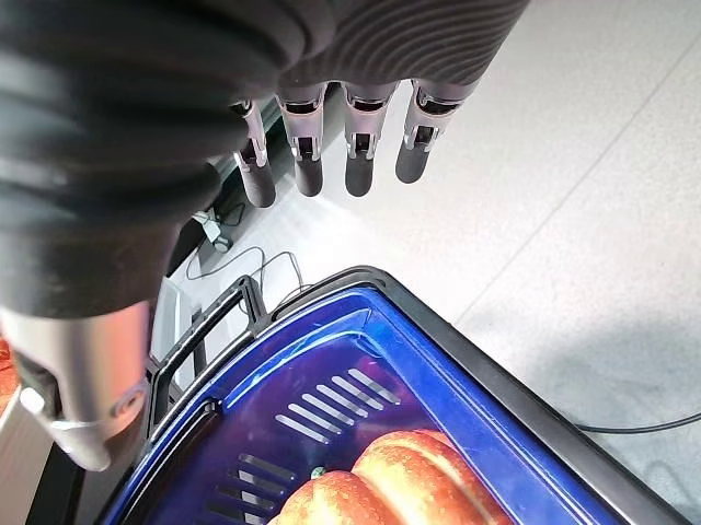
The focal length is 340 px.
What's the straight distance from the spot at pixel (x=380, y=466) over to the spot at pixel (x=272, y=260)? Use m. Answer: Approx. 0.923 m
Between the spot at pixel (x=644, y=346) and the spot at pixel (x=590, y=158), how far is it? Use m. Answer: Approx. 0.309 m
Check which of the spot at pixel (x=617, y=290) and the spot at pixel (x=590, y=158) is farther from the camera. Answer: The spot at pixel (x=590, y=158)
How far is the spot at pixel (x=259, y=350) from me, looking through this camera? Use m. Answer: Approx. 0.263 m
I'm checking: the spot at pixel (x=380, y=466) further than 0.1 m from the camera? (yes/no) Answer: Yes
